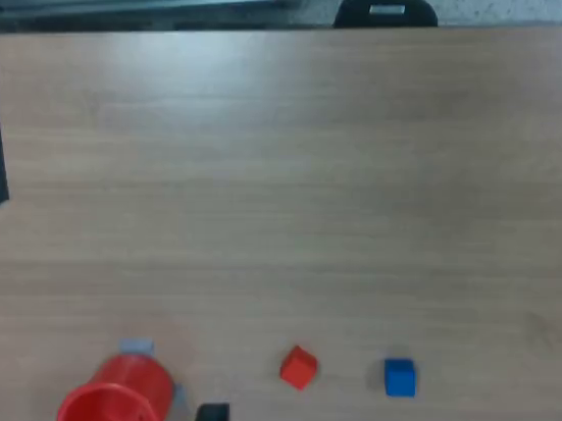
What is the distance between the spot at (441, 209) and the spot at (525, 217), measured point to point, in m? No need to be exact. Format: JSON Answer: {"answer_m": 0.07}
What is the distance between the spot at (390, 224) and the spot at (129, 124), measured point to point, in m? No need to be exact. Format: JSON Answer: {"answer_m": 0.25}
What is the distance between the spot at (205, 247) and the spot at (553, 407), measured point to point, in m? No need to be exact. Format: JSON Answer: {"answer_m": 0.36}
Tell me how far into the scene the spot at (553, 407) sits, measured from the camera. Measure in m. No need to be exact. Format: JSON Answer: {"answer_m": 0.60}
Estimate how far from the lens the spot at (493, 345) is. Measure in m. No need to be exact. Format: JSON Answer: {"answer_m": 0.59}
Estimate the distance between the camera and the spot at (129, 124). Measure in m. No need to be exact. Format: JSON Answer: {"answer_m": 0.56}
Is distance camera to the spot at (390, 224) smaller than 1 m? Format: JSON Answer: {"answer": true}
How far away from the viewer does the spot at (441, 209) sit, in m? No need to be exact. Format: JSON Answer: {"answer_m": 0.56}
